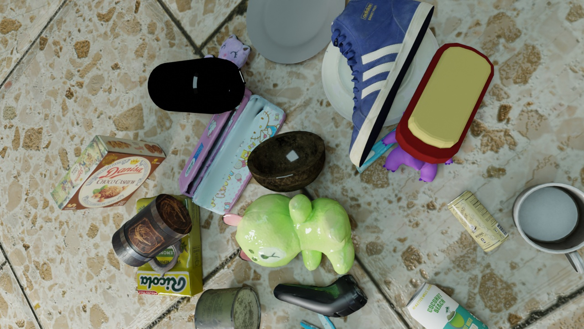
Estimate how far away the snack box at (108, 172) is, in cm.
75.3
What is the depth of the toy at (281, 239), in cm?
63.9
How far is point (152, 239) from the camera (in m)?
0.666
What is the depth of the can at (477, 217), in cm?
57.2
